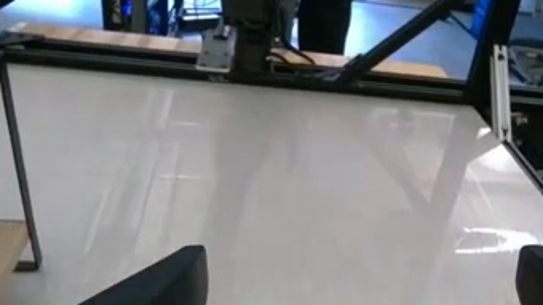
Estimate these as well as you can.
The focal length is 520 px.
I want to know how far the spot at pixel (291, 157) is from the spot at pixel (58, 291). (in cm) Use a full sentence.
Going straight from the spot at pixel (291, 157) to the spot at pixel (58, 291) covers 31.6 centimeters.
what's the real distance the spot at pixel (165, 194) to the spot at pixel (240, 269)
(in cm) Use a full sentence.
Taking depth into account, the spot at pixel (165, 194) and the spot at pixel (240, 269) are 13.3 centimeters apart.
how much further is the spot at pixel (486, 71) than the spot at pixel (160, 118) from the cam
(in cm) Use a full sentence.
The distance from the camera to the spot at pixel (486, 71) exceeds that to the spot at pixel (160, 118) by 15.3 centimeters.
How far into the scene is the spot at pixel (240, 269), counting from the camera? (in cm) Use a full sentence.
In this image, the depth of the spot at pixel (240, 269) is roughly 46.0 centimeters.
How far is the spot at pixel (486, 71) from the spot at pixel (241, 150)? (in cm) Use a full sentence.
The direct distance between the spot at pixel (486, 71) and the spot at pixel (241, 150) works out to 46.3 centimeters.
